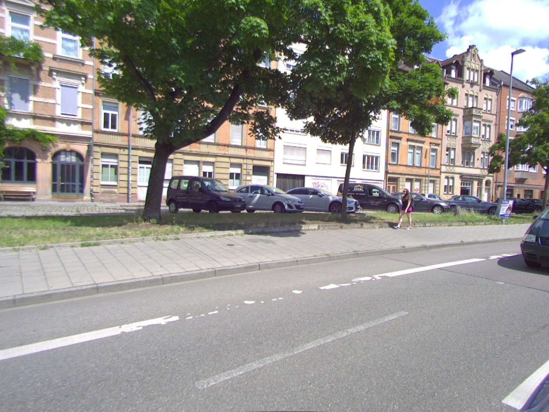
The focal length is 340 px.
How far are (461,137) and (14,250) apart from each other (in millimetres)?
46088

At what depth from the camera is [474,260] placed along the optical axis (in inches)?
329

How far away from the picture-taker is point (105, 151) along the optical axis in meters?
24.0

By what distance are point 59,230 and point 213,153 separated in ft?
63.8

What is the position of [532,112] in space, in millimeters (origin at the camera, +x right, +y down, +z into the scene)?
(17595, -6112, 22483)

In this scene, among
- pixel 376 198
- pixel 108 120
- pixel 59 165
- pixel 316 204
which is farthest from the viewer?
pixel 108 120

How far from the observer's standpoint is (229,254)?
25.1ft

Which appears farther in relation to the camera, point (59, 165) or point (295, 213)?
point (59, 165)

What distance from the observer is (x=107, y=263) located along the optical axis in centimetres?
649

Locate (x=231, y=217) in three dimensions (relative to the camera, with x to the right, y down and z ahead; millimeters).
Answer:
(-1635, 405, 13061)

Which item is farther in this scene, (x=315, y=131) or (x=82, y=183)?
(x=82, y=183)

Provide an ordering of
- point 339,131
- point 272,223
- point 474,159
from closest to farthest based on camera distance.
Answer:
point 272,223, point 339,131, point 474,159

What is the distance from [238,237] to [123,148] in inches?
724

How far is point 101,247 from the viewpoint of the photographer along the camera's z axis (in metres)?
7.72

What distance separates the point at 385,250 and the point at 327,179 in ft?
79.0

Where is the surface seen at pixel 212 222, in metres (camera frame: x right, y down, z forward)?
(-1.97, 0.51, 11.09)

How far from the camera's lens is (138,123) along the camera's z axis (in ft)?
31.1

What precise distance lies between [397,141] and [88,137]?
2964cm

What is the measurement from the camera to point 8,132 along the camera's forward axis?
21.3 meters

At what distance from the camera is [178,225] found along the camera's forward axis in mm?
10060

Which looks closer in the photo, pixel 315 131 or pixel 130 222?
pixel 130 222

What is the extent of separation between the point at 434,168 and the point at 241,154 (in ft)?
81.8

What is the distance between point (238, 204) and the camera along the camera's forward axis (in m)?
15.2
